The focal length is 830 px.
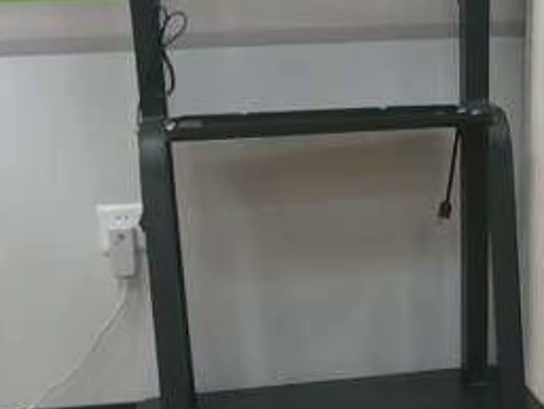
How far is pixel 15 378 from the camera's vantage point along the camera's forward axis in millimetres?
1561

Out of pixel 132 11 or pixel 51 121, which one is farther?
pixel 51 121

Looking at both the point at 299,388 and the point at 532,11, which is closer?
the point at 532,11

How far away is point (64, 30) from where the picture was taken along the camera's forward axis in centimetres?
145.5

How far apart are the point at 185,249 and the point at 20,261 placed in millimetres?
289

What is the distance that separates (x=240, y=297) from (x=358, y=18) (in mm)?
538

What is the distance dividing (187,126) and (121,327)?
0.48 metres

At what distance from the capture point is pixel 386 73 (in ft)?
4.85

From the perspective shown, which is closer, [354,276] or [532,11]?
[532,11]

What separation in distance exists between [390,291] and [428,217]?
0.16 meters

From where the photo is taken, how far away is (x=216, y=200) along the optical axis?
59.40 inches

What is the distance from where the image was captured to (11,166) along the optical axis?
149.2cm

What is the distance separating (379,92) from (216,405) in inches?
24.52

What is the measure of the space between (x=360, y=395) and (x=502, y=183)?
468 mm

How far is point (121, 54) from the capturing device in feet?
4.80

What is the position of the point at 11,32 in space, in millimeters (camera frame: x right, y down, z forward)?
(-419, -275, 1453)

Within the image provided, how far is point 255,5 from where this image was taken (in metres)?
1.45

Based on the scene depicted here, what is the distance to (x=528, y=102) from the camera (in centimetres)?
137.3

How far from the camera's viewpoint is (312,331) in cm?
155.7

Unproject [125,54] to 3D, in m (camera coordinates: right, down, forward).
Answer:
(-0.238, -0.247, 1.463)

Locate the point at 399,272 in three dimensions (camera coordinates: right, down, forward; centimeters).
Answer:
(24.0, 12.7, 154.2)
